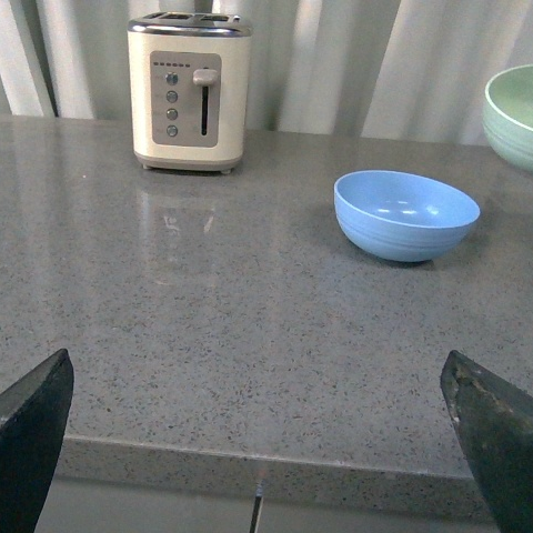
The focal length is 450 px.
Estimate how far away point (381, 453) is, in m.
0.25
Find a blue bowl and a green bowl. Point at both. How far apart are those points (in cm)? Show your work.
Blue bowl: at (388, 208), depth ≈ 48.4 cm
Green bowl: at (526, 97), depth ≈ 46.0 cm
Difference across the image ≈ 17.8 cm
Depth difference = 48.4 - 46.0 = 2.4 cm
Straight-line distance = sqrt(difference across the image^2 + depth difference^2) = sqrt(17.8^2 + 2.4^2) = 18.0 cm
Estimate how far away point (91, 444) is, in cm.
25.2
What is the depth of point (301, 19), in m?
0.70
